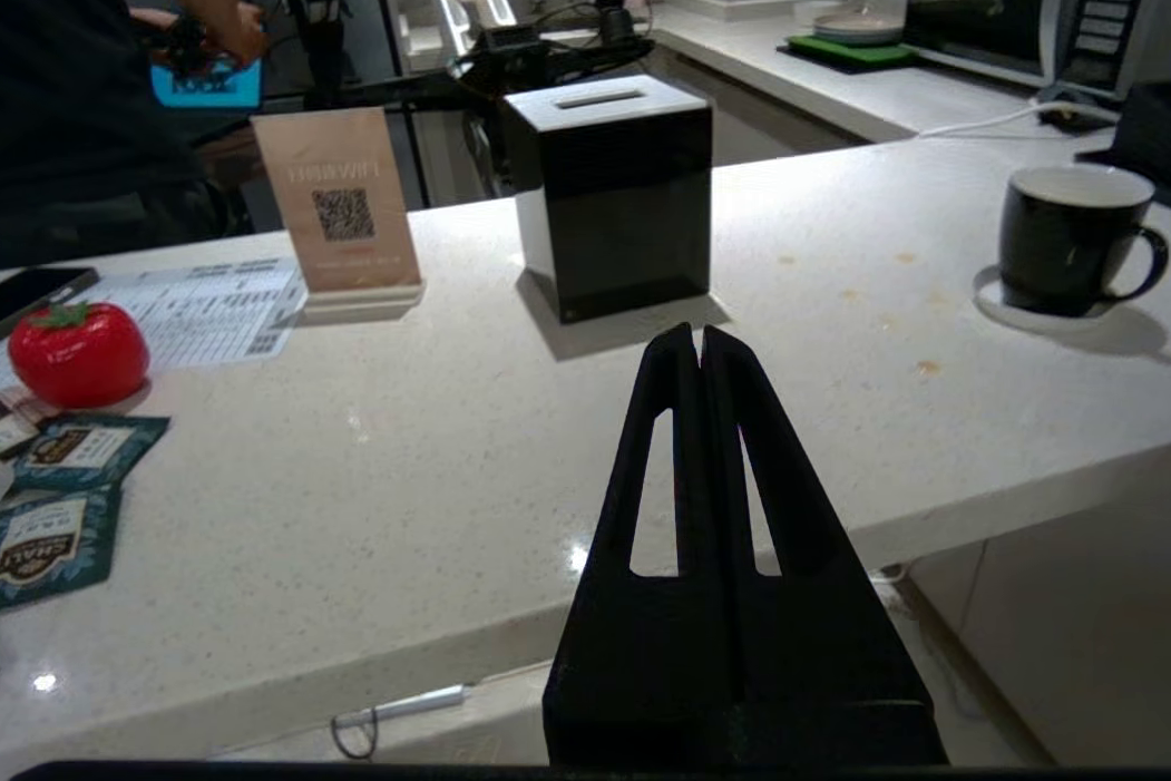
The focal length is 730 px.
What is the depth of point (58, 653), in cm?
35.3
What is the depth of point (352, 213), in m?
0.629
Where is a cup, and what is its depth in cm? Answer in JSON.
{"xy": [1076, 205], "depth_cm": 49.8}
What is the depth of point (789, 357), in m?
0.545
